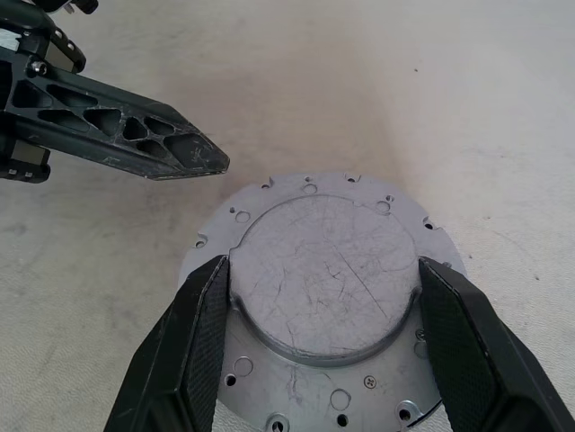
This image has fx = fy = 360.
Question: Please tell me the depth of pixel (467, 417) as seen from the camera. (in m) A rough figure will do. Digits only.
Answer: 0.07

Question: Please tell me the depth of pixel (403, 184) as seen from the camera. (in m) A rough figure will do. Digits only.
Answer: 0.17

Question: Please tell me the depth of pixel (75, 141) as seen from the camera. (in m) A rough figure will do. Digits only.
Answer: 0.11

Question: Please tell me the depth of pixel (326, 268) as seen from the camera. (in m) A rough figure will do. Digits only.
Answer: 0.10

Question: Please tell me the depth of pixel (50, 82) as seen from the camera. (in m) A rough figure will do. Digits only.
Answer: 0.11

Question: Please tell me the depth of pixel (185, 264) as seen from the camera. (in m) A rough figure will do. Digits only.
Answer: 0.11

